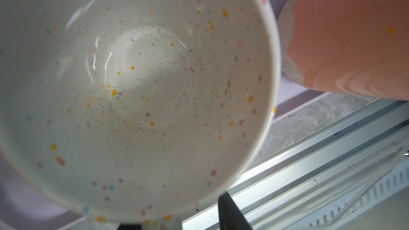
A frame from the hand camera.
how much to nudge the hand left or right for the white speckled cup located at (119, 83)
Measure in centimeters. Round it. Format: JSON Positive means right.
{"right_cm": -5}

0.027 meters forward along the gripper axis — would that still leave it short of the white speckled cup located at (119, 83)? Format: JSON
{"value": true}

